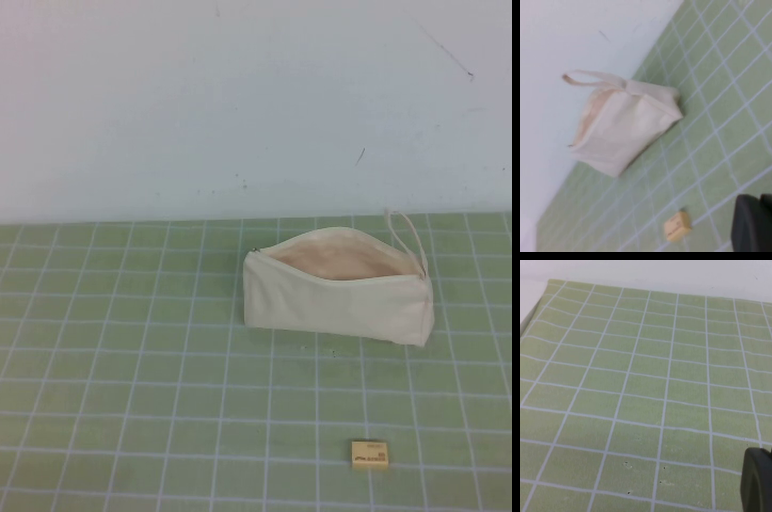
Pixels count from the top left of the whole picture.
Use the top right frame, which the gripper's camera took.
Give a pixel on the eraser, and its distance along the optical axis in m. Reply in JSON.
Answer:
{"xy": [676, 226], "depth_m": 0.380}

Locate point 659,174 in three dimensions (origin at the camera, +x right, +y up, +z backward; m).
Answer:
(0.020, -0.069, -0.452)

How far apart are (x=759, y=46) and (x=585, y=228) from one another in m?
0.46

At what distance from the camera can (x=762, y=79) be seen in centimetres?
34.7

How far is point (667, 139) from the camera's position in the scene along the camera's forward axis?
46.1cm

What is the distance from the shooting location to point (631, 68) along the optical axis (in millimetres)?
626

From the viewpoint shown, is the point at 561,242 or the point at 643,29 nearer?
the point at 643,29

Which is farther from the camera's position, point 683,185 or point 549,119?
point 549,119

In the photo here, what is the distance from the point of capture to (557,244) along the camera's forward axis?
0.73 meters

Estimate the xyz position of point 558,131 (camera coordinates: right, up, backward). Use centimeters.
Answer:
(-19.6, -1.1, -70.3)

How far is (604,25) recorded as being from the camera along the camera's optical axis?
1.835 feet

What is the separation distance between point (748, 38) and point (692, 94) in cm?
10.0

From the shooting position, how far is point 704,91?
1.387 ft

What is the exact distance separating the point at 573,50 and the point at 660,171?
0.930 ft

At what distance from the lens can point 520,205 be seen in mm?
862

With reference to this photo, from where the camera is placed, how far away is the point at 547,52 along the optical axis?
22.63 inches

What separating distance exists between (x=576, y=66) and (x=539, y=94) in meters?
0.10

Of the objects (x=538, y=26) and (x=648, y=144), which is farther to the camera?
(x=538, y=26)
